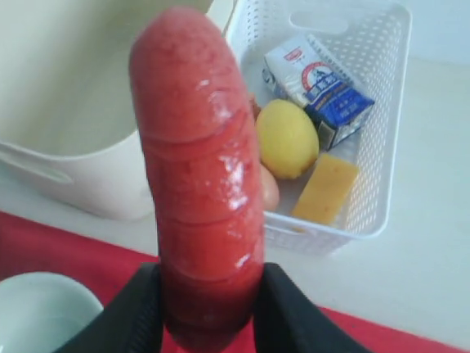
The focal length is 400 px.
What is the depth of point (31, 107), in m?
0.383
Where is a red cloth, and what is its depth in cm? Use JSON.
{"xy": [9, 245], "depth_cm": 36.0}
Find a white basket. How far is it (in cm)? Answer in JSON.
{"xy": [367, 36], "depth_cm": 37.6}
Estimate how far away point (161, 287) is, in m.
0.103
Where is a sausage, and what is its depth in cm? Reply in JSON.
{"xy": [193, 110], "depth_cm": 8.1}
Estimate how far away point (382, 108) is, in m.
0.339
